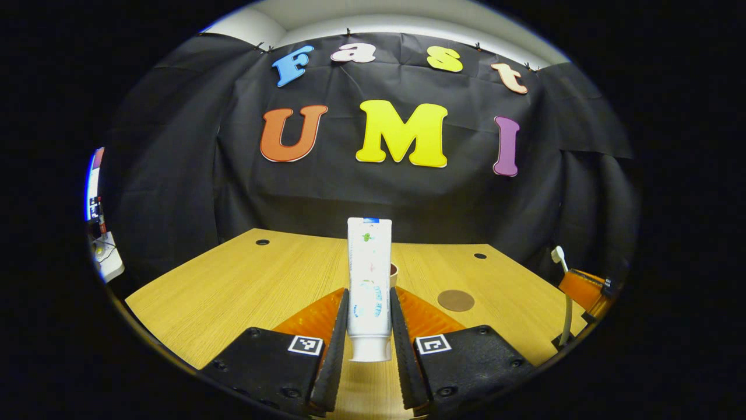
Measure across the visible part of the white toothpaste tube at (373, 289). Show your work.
True size ≈ 2.8 cm
Opposite edges: (349, 289), (389, 289)
Size in pixels = 389 - 349 = 40 px
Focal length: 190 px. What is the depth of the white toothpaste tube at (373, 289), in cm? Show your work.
Distance from the camera = focal length * true size / size in pixels = 190 * 2.8 / 40 = 13.3 cm
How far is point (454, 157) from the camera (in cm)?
61.2
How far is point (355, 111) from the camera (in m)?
0.602
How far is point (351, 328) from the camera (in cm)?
10.7
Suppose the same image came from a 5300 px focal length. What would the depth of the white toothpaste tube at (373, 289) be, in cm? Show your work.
Distance from the camera = focal length * true size / size in pixels = 5300 * 2.8 / 40 = 371.0 cm
